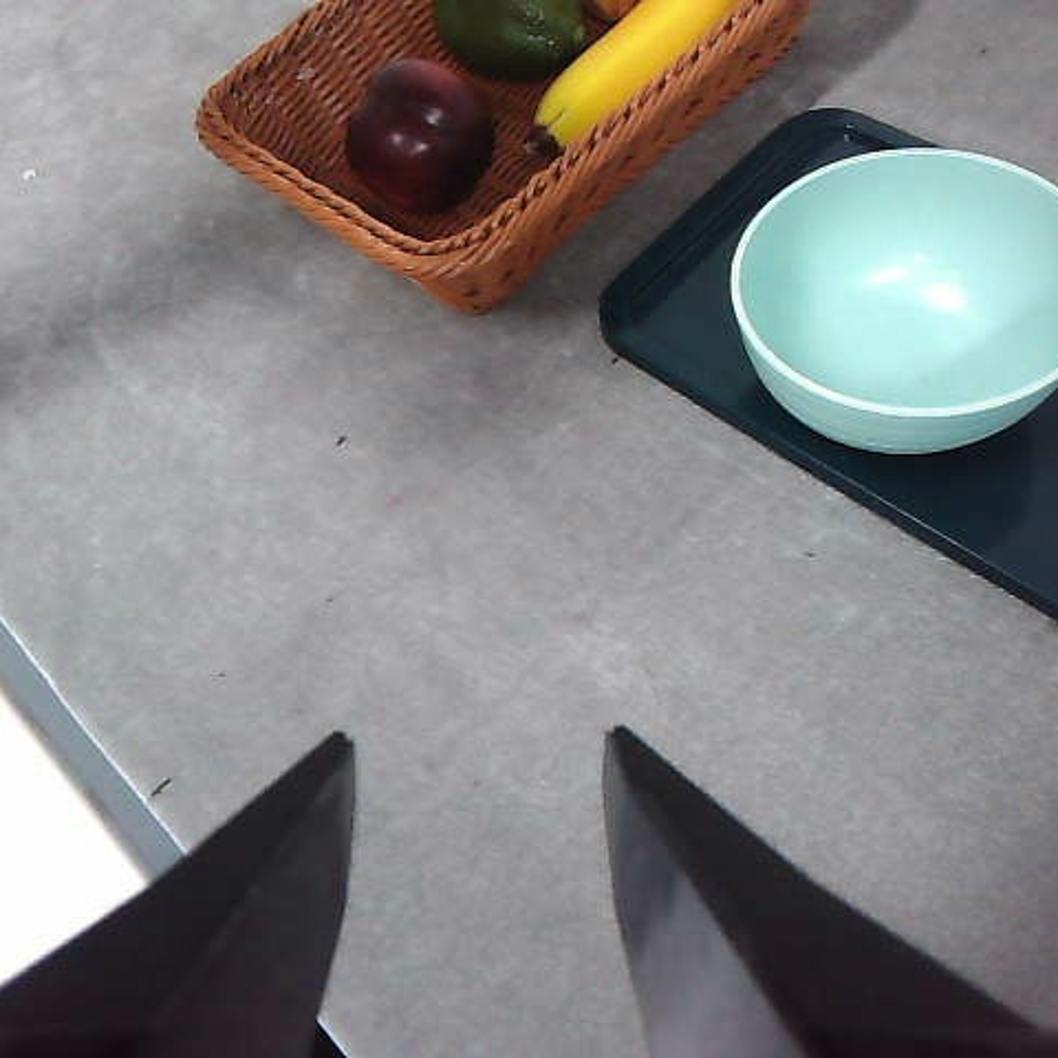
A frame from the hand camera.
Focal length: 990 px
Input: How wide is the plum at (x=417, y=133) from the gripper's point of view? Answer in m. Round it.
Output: Approximately 0.06 m.
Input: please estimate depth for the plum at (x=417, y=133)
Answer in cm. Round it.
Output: Around 43 cm.
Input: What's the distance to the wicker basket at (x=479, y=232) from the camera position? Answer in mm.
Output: Looks like 381 mm.
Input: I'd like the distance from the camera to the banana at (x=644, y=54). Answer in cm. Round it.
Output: 43 cm or so.
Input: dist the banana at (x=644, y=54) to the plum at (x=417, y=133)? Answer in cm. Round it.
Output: Around 10 cm.
